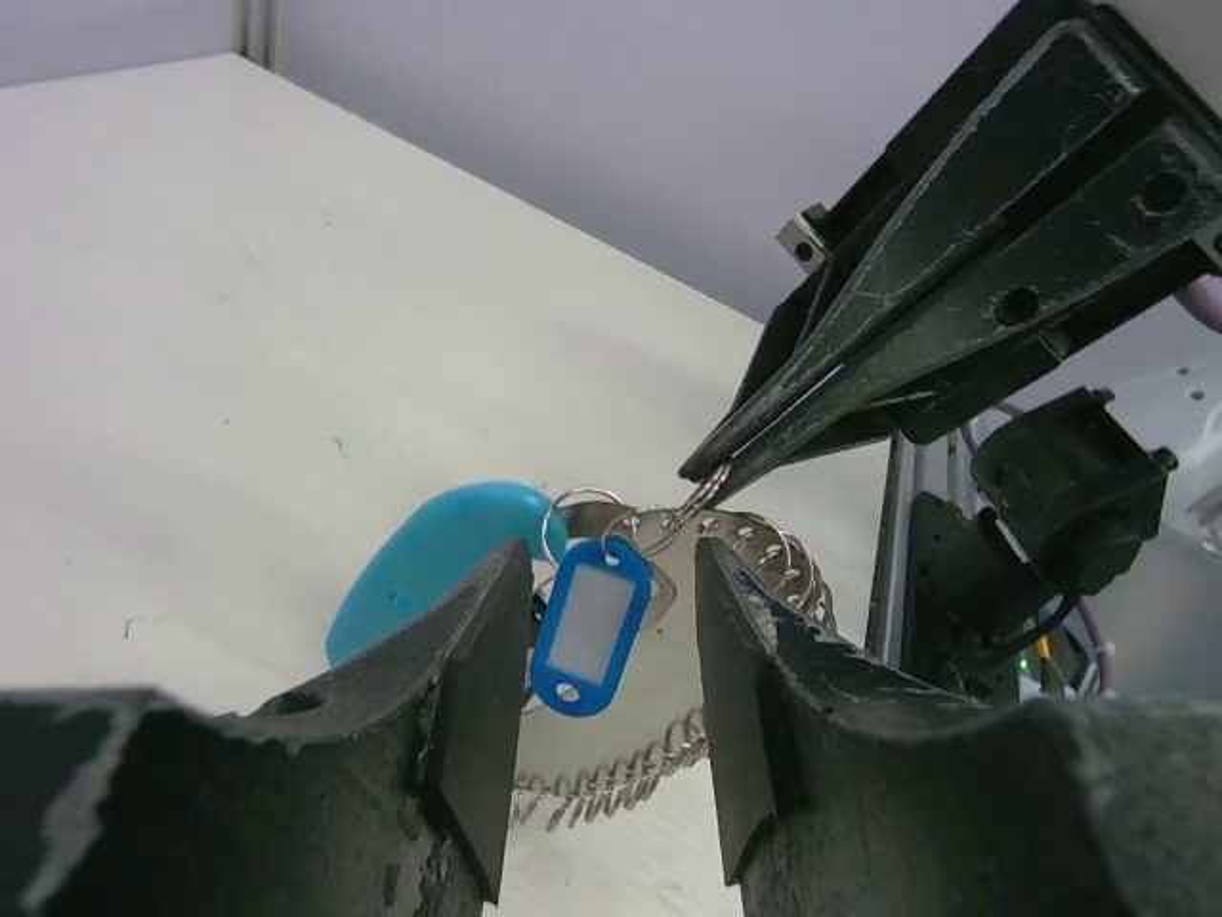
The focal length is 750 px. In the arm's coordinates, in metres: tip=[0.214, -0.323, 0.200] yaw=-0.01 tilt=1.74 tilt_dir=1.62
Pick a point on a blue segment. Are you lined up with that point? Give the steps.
Blue segment: pixel (596, 696)
Where the gripper would land if lowered straight down: (568, 650)
Error right in the picture ≈ 0.009 m
Error up in the picture ≈ -0.004 m
Picture right, in the arm's axes = (cos(yaw), sin(yaw)) = (cos(-0.01), sin(-0.01)) = (1.000, -0.010)
Picture up, in the arm's axes = (-sin(yaw), cos(yaw)) = (0.010, 1.000)
Move = error right × picture right + error up × picture up = 0.009 × (1.000, -0.010) + (-0.004) × (0.010, 1.000) = (0.009, -0.004) m
New position = tip + move = (0.214, -0.323) + (0.009, -0.004) = (0.223, -0.327) m
Length of the move = √(0.009² + (-0.004)²) = 0.010 m
Lined up (within 0.02 m)? 0.010 < 0.02, so yes
